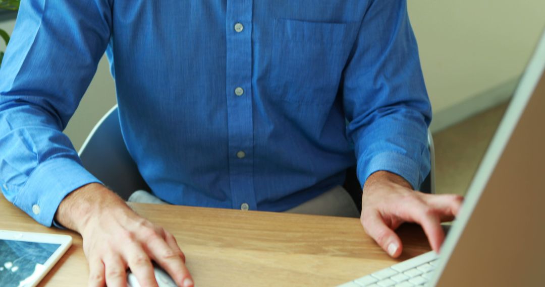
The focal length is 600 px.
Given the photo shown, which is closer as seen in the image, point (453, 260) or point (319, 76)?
point (453, 260)

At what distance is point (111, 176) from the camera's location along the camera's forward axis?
1.20 m

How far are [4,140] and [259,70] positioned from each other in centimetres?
46

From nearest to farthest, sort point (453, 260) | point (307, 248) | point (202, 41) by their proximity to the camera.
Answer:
point (453, 260), point (307, 248), point (202, 41)

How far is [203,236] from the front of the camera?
2.61ft

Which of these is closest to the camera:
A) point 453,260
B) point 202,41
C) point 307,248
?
point 453,260

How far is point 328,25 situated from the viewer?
1.15 meters

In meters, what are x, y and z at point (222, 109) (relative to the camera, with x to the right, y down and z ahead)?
(-0.09, -0.07, 1.15)

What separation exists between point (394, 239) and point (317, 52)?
50 centimetres

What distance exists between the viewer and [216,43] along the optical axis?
1.11 m

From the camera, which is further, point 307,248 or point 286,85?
point 286,85

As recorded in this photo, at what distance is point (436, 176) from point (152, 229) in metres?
2.33

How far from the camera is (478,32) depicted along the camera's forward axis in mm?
2857

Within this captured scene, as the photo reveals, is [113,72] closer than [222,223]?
No

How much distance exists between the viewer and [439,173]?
9.44 feet

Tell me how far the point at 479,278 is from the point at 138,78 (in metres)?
0.87

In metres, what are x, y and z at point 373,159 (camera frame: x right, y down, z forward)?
(0.17, 0.03, 1.02)

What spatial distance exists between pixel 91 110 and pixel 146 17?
114 centimetres

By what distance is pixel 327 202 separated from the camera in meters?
1.23

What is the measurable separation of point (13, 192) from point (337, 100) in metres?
0.67

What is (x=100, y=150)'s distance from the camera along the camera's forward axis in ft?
3.84

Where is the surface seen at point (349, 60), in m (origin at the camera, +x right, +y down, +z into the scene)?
(0.16, -0.17, 1.21)

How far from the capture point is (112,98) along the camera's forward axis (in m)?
2.17
